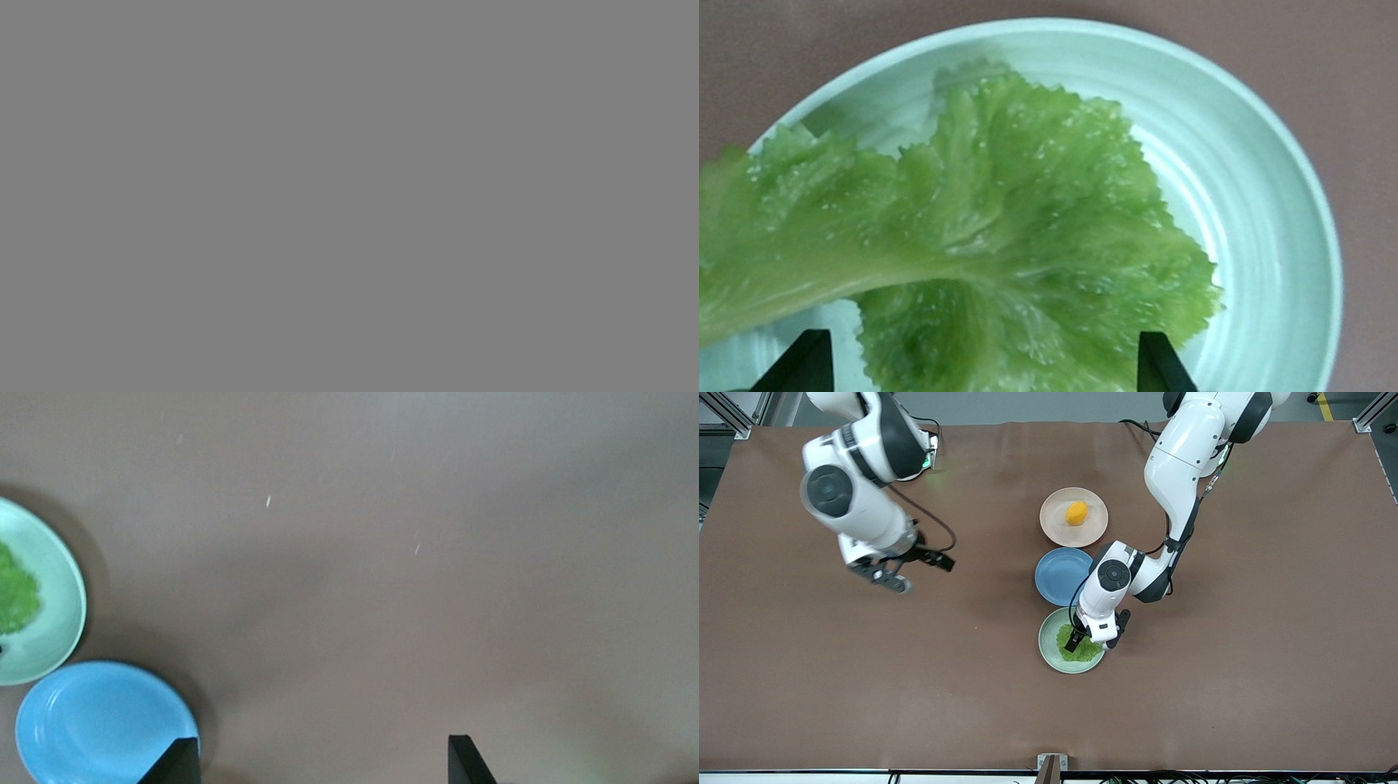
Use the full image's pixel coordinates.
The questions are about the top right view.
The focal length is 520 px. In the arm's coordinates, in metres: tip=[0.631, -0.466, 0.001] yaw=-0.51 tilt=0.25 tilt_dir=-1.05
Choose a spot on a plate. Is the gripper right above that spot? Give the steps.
Plate: pixel (1267, 198)
Going straight down, the gripper lands at: (985, 361)
Offset right in the image ≈ 0.089 m
Offset up in the image ≈ 0.050 m
Image right, in the arm's axes = (cos(yaw), sin(yaw)) = (cos(-0.51), sin(-0.51)) = (0.873, -0.488)
Image up, in the arm's axes = (-sin(yaw), cos(yaw)) = (0.488, 0.873)
Move = offset right × image right + offset up × image up = 0.089 × (0.873, -0.488) + 0.050 × (0.488, 0.873) = (0.102, 0.000) m
New position = tip + move = (0.631, -0.466) + (0.102, 0.000) = (0.733, -0.466) m
Distance to move = √(0.102² + 0.000²) = 0.102 m
Lined up (within 0.02 m)? 0.102 ≥ 0.02, so no
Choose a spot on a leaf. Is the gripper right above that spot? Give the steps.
Leaf: pixel (987, 253)
Going straight down, the gripper lands at: (985, 361)
Offset right in the image ≈ 0.000 m
Offset up in the image ≈ 0.043 m
Image right, in the arm's axes = (cos(yaw), sin(yaw)) = (cos(-0.51), sin(-0.51)) = (0.873, -0.488)
Image up, in the arm's axes = (-sin(yaw), cos(yaw)) = (0.488, 0.873)
Move = offset right × image right + offset up × image up = 0.000 × (0.873, -0.488) + 0.043 × (0.488, 0.873) = (0.021, 0.038) m
New position = tip + move = (0.631, -0.466) + (0.021, 0.038) = (0.652, -0.428) m
Distance to move = √(0.021² + 0.038²) = 0.043 m
Lined up (within 0.02 m)? 0.043 ≥ 0.02, so no
